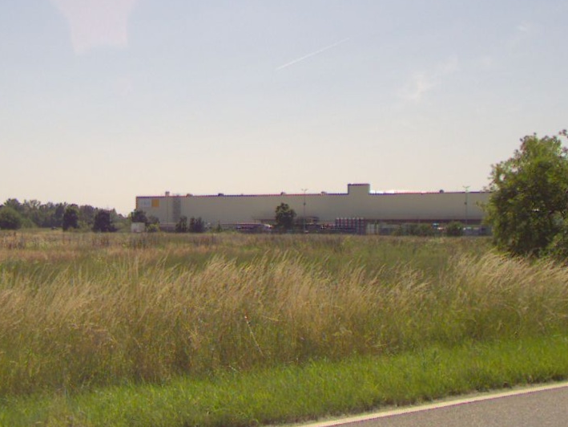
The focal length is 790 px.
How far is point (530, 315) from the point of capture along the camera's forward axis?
12676 mm

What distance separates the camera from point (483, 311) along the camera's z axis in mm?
12548

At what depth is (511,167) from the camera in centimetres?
2681

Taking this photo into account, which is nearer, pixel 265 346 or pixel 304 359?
pixel 304 359

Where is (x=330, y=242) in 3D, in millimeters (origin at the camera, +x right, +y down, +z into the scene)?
(2537, 1685, 49035)

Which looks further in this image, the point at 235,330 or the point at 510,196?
the point at 510,196

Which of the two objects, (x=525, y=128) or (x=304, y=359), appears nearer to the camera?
(x=304, y=359)

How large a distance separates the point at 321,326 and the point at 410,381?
8.34ft

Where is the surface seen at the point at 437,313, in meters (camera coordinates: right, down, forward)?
(2.01, 1.32, 11.63)

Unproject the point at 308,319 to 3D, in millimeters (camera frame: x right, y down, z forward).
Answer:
(262, 1256, 10096)

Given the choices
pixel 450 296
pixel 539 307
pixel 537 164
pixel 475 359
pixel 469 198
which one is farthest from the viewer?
pixel 469 198

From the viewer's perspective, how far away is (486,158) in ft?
87.7

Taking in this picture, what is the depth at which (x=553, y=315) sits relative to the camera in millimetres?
13251

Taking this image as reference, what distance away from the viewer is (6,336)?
739 centimetres

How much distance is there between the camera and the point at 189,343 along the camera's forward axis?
9.08m

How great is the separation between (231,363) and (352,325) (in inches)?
87.1

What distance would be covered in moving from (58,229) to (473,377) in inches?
1724

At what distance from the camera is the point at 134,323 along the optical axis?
812 centimetres

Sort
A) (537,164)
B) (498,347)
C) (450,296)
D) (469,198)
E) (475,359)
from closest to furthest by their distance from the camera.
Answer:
(475,359) < (498,347) < (450,296) < (537,164) < (469,198)

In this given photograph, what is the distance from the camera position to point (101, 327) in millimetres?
8167

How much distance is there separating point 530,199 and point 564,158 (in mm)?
1518

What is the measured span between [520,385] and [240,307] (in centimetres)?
283

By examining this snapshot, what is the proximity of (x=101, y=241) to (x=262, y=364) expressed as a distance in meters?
36.5
